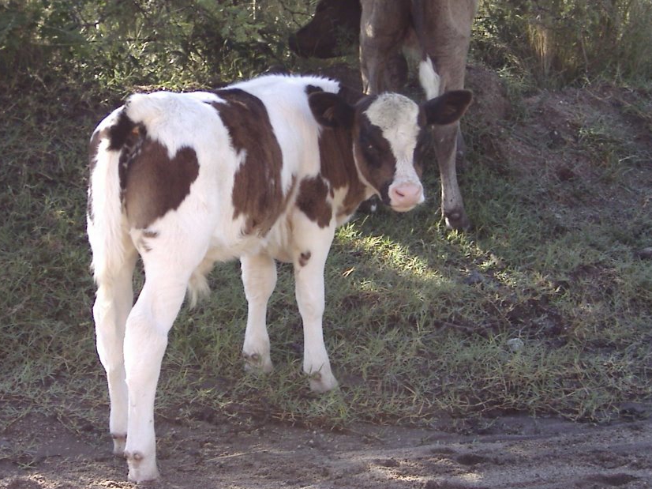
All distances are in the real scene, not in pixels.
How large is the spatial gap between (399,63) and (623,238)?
2.13 m

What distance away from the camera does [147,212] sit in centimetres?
450

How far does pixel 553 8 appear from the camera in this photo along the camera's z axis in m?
9.38

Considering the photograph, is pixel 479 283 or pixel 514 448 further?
pixel 479 283

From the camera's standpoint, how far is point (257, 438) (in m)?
5.21

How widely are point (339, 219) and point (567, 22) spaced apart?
4385mm

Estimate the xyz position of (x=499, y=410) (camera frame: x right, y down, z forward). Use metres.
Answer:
(0.96, 0.92, 5.72)

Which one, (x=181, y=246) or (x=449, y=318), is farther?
(x=449, y=318)

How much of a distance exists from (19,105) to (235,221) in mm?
3565

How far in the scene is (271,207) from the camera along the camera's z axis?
514 centimetres

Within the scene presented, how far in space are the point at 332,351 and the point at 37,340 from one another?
1.76 metres

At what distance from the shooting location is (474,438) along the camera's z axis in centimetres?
534

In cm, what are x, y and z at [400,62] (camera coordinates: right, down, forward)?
(57, -140, 784)

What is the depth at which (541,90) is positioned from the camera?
916 centimetres

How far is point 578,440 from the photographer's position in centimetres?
525

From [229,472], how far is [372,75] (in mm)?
3821

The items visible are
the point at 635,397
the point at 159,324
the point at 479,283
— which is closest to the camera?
the point at 159,324

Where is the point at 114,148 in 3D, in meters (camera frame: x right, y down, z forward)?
(-0.95, -0.43, 4.56)

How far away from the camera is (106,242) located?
459 centimetres

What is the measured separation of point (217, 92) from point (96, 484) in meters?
2.06

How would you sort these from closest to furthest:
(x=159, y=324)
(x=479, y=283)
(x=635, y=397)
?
(x=159, y=324) < (x=635, y=397) < (x=479, y=283)

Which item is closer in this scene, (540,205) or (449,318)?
(449,318)

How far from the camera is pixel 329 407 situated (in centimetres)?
546
